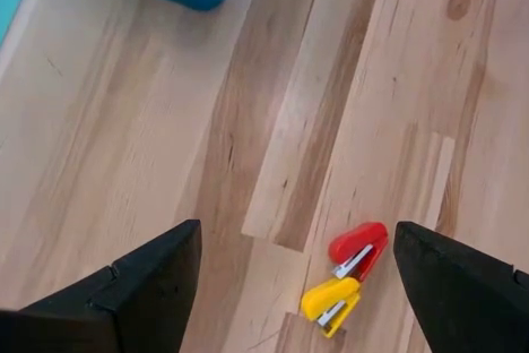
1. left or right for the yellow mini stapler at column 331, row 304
It's right for the yellow mini stapler at column 331, row 304.
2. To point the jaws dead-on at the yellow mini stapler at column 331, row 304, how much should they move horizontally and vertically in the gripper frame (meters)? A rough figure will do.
It's 0.03 meters to the right and 0.10 meters down.
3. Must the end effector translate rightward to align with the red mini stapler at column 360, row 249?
Yep
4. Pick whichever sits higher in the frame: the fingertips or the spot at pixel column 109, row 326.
In the frame, the fingertips appear higher than the spot at pixel column 109, row 326.
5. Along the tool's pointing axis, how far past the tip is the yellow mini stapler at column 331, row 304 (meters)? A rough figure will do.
The yellow mini stapler at column 331, row 304: 0.09 meters.
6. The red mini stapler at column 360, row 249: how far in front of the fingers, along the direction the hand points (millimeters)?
The red mini stapler at column 360, row 249 is 114 millimeters ahead.
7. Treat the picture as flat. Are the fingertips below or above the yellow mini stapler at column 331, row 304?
The fingertips appear above the yellow mini stapler at column 331, row 304 in the picture.
